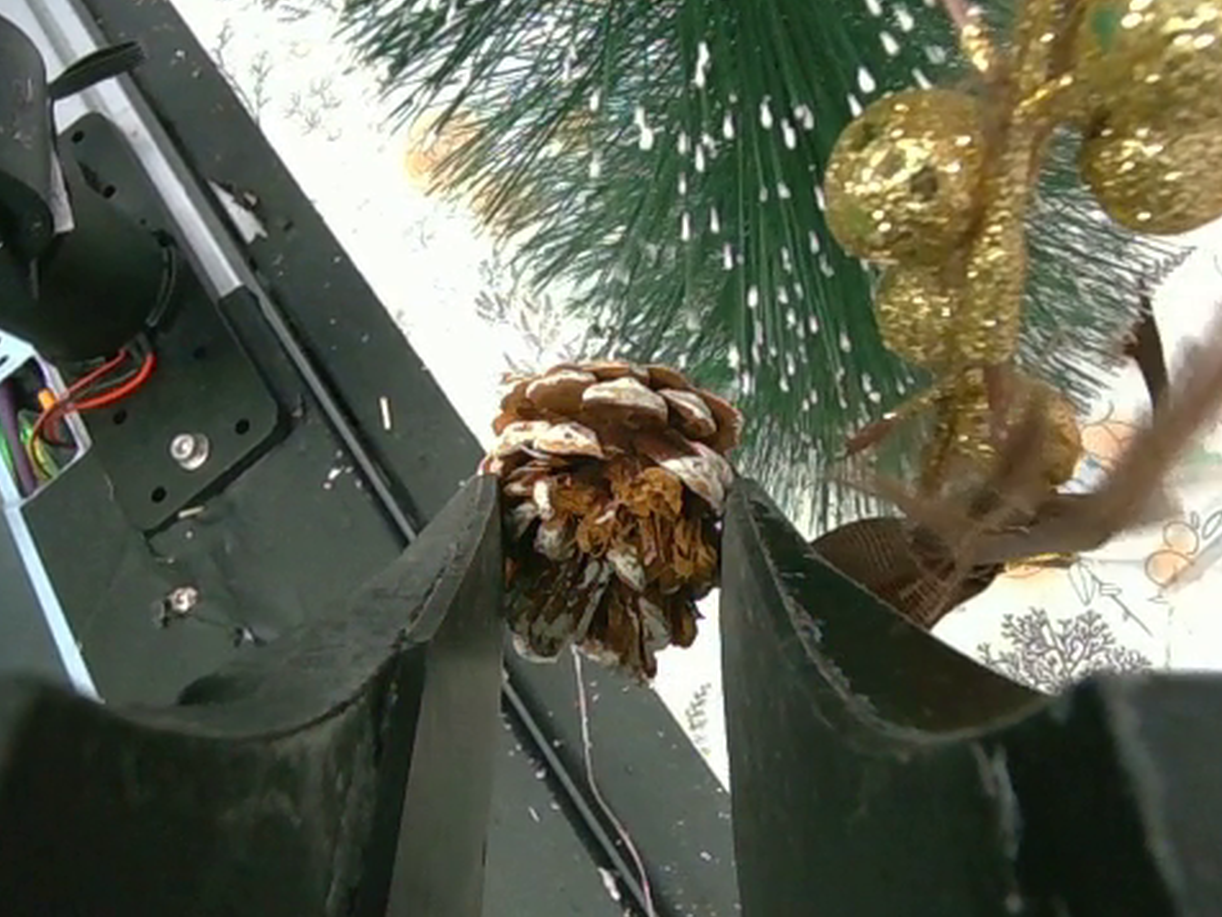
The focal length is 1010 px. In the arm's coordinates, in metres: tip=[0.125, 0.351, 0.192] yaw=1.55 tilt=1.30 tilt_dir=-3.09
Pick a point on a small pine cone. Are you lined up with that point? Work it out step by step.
Small pine cone: pixel (612, 463)
Where the gripper would land if lowered straight down: (606, 509)
Gap right in the picture ~ 0.005 m
Gap up in the picture ~ 0.003 m
Picture right, in the arm's axes = (cos(yaw), sin(yaw)) = (cos(1.55), sin(1.55)) = (0.021, 1.000)
Picture up, in the arm's axes = (-sin(yaw), cos(yaw)) = (-1.000, 0.021)
Move = gap right * picture right + gap up * picture up = 0.005 * (0.021, 1.000) + 0.003 * (-1.000, 0.021) = (-0.003, 0.005) m
Goal = tip + move = (0.125, 0.351) + (-0.003, 0.005) = (0.122, 0.356) m
Distance to move = sqrt((-0.003)**2 + 0.005**2) = 0.006 m
Lined up (within 0.02 m)? 0.006 < 0.02, so yes
